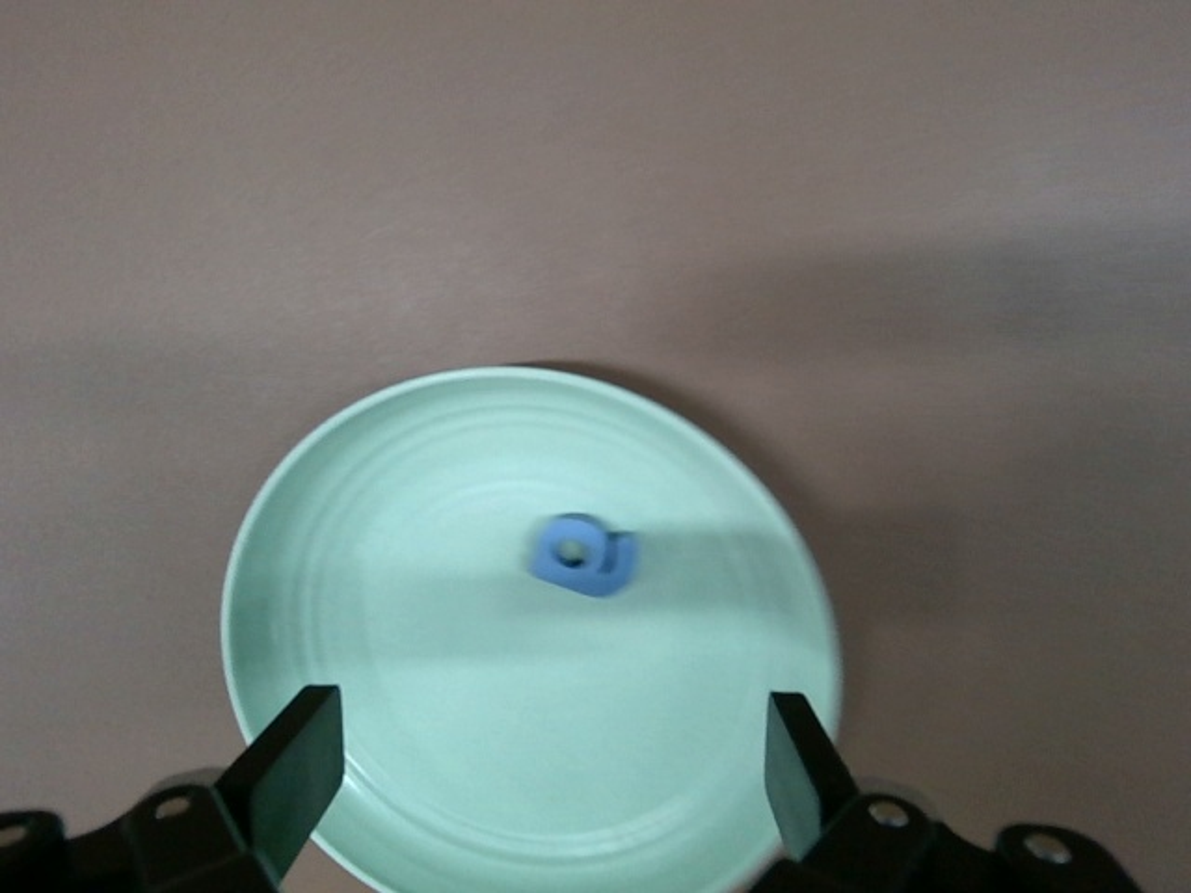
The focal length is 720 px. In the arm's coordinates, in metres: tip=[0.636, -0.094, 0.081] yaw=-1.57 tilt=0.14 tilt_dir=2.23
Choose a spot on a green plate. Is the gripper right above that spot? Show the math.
Green plate: pixel (555, 739)
Going straight down, the gripper lands at: (597, 597)
Error right in the picture ≈ -0.016 m
Error up in the picture ≈ -0.054 m
Picture right, in the arm's axes = (cos(yaw), sin(yaw)) = (cos(-1.57), sin(-1.57)) = (0.001, -1.000)
Picture up, in the arm's axes = (-sin(yaw), cos(yaw)) = (1.000, 0.001)
Move = error right × picture right + error up × picture up = -0.016 × (0.001, -1.000) + (-0.054) × (1.000, 0.001) = (-0.054, 0.016) m
Goal = tip + move = (0.636, -0.094) + (-0.054, 0.016) = (0.582, -0.078) m
Length of the move = √((-0.054)² + 0.016²) = 0.056 m
Lined up (within 0.02 m)? 0.056 ≥ 0.02, so no
